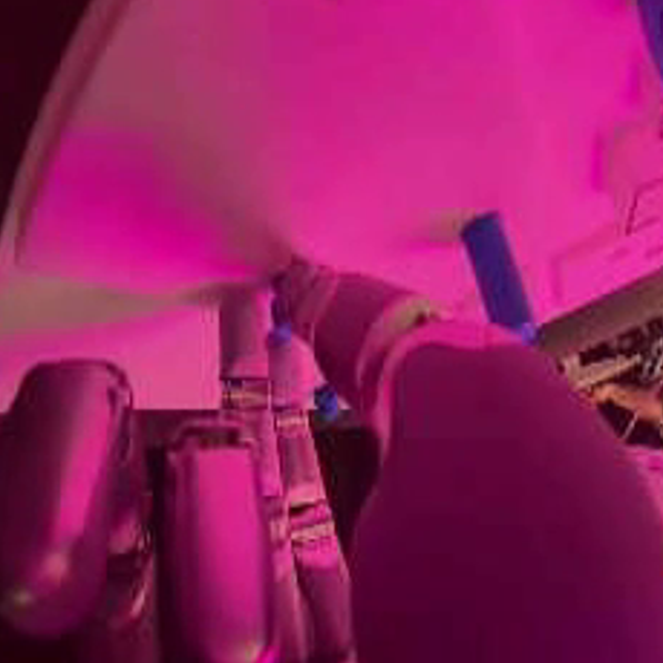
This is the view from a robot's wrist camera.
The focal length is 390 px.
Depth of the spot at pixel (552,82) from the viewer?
It's roughly 0.096 metres from the lens.

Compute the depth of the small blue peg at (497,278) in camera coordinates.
The small blue peg at (497,278) sits about 0.124 metres away.

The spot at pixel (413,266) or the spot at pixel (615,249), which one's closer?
That would be the spot at pixel (413,266).

